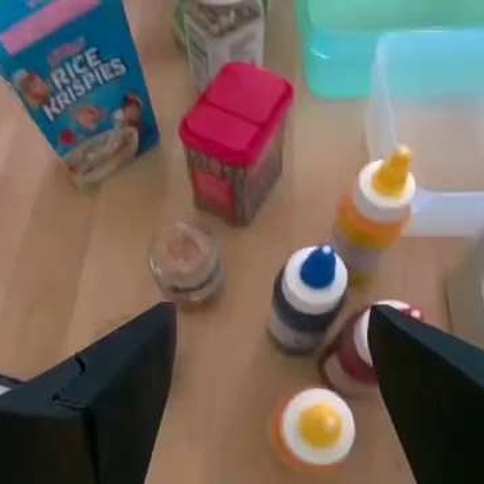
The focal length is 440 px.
### If paint floods the photo upward from the bottom, does the red-lidded jar at (231, 128) stay clear of it longer than the yellow-capped bottle at (375, 207)?
A: no
B: yes
B

### If the white-capped spice jar at (225, 22) were stacked directly on top of the yellow-capped bottle at (375, 207), which way would the white-capped spice jar at (225, 22) have to shift sideways in the image: right or left?
A: left
B: right
B

### If the yellow-capped bottle at (375, 207) and the white-capped spice jar at (225, 22) were accidentally swapped, on which side of the white-capped spice jar at (225, 22) would the yellow-capped bottle at (375, 207) then be, right or left?
A: right
B: left
B

